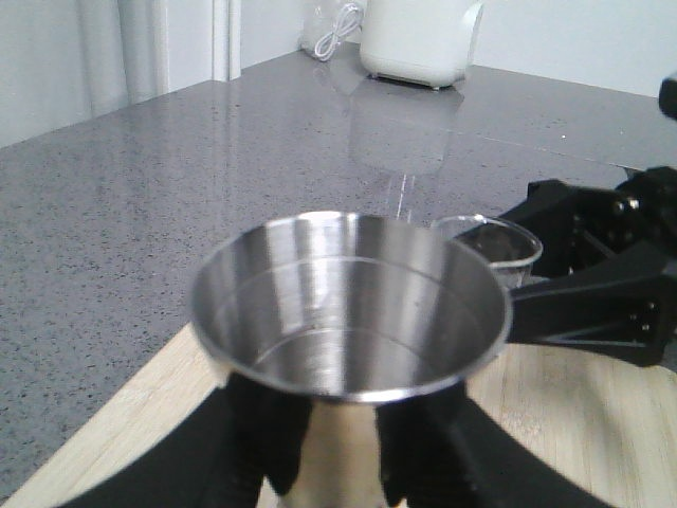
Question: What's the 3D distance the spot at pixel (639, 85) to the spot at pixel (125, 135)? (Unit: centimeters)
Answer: The distance is about 114.9 centimeters.

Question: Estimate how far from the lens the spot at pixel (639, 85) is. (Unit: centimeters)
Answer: I'd estimate 121.7 centimeters.

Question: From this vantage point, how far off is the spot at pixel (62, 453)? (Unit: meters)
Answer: 0.218 meters from the camera.

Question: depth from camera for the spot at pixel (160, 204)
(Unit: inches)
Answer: Roughly 18.0 inches.

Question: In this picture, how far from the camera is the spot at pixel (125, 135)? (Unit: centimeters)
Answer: The depth is 58.5 centimeters.

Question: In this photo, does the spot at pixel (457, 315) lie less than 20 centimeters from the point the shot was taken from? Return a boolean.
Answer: true

